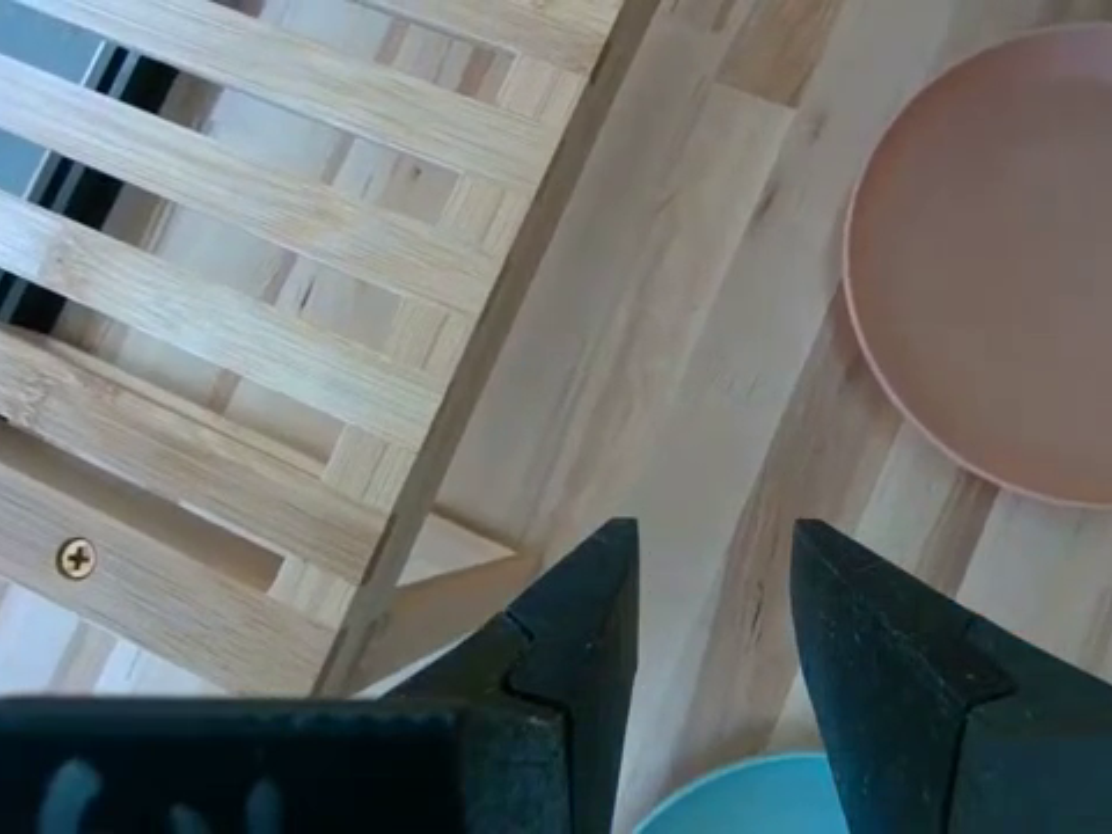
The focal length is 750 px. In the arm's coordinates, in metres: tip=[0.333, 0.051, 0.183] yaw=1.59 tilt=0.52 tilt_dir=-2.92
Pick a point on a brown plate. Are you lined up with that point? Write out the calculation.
Brown plate: at (1110, 242)
Going straight down, the gripper lands at: (739, 549)
Gap right in the image ≈ 0.151 m
Gap up in the image ≈ 0.121 m
Image right, in the arm's axes = (cos(yaw), sin(yaw)) = (cos(1.59), sin(1.59)) = (-0.019, 1.000)
Image up, in the arm's axes = (-sin(yaw), cos(yaw)) = (-1.000, -0.019)
Move = gap right × image right + gap up × image up = 0.151 × (-0.019, 1.000) + 0.121 × (-1.000, -0.019) = (-0.124, 0.149) m
Target = tip + move = (0.333, 0.051) + (-0.124, 0.149) = (0.209, 0.200) m
Length of the move = √((-0.124)² + 0.149²) = 0.194 m
Lined up (within 0.02 m)? 0.194 ≥ 0.02, so no
